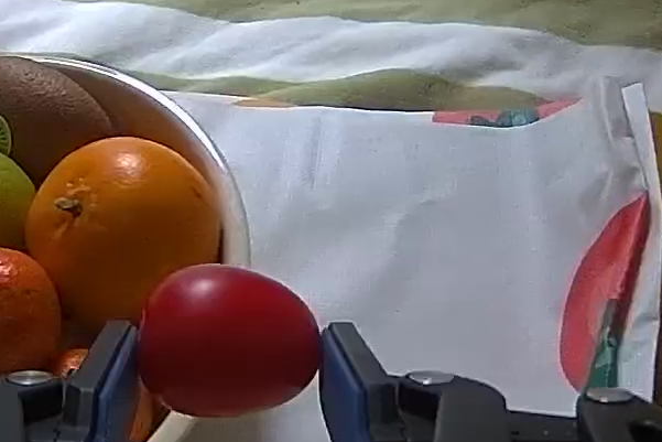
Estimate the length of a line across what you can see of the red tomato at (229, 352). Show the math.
Physical span ≈ 2.6 cm
Opposite edges: (229, 266), (229, 417)
Span in the image = 417 - 266 = 151 px
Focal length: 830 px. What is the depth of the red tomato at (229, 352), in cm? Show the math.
Distance = focal length · physical span / span in the image = 830 · 2.6 / 151 = 14.3 cm
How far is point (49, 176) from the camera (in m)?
0.253
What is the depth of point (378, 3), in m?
0.651
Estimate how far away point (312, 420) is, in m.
0.241
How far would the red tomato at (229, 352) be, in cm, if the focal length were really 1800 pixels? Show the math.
Distance = focal length · physical span / span in the image = 1800 · 2.6 / 151 = 31.0 cm
